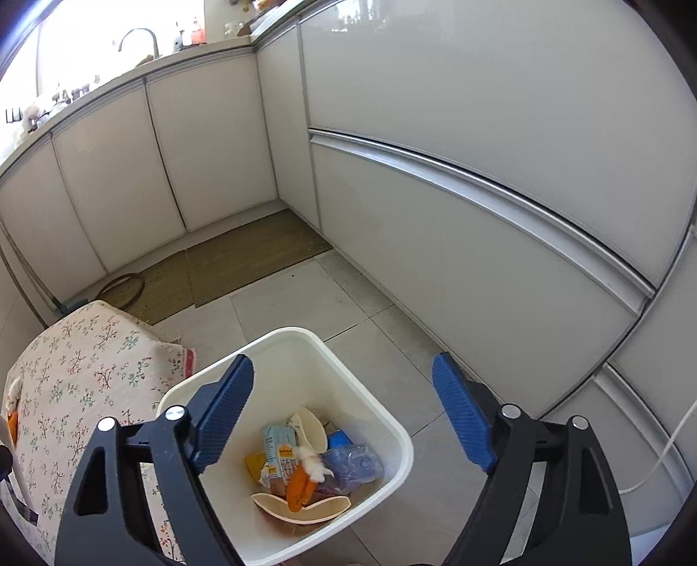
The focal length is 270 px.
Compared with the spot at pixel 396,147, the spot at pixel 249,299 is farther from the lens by 36.7 cm.
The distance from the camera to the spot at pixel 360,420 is 29.2 cm.
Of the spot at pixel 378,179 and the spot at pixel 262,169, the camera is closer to the spot at pixel 378,179.
